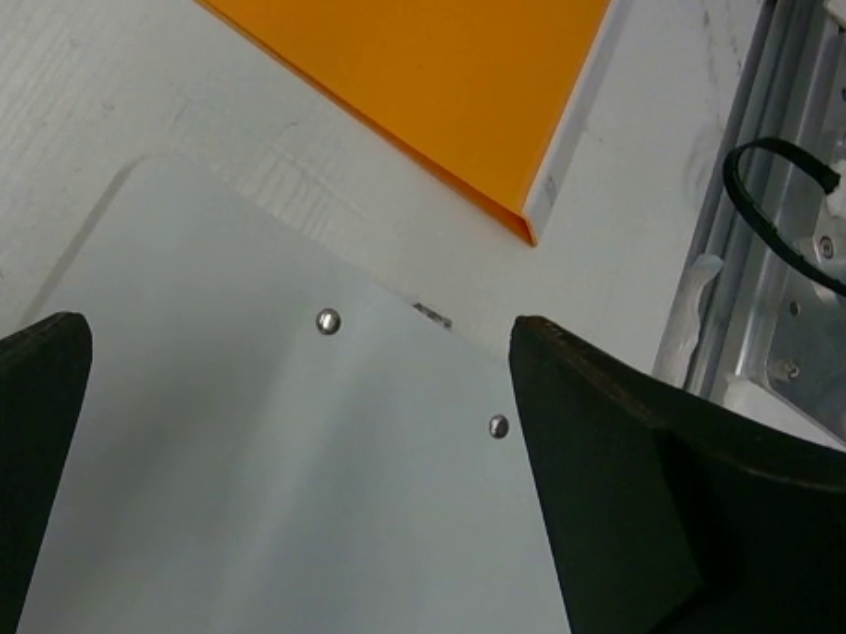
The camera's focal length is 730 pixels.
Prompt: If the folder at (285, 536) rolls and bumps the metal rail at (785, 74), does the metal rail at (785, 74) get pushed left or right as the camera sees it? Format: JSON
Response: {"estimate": "right"}

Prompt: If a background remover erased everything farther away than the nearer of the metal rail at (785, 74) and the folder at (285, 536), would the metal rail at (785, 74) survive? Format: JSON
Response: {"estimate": "no"}

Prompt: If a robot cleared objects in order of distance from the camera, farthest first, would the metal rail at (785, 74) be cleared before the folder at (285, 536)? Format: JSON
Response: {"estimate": "yes"}

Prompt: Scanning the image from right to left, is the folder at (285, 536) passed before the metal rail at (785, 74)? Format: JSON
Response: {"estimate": "no"}

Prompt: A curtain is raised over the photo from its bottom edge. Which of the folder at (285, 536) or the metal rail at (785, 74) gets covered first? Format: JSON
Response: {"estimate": "the folder"}

